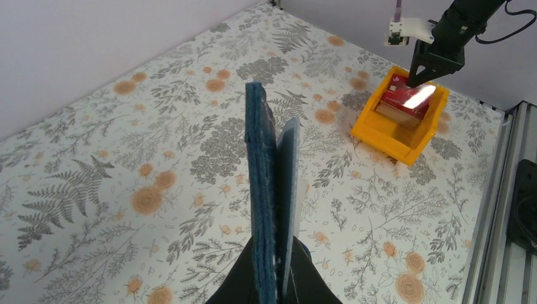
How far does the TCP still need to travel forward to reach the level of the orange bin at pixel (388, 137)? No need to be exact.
Only counting the approach direction, the orange bin at pixel (388, 137) is forward of the fingertip plane by 38 centimeters.

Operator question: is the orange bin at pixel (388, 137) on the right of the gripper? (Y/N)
Y.

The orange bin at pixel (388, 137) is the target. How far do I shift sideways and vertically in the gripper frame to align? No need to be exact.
The sideways and vertical offset from the gripper's axis to the orange bin at pixel (388, 137) is 20 centimeters right and 11 centimeters down.

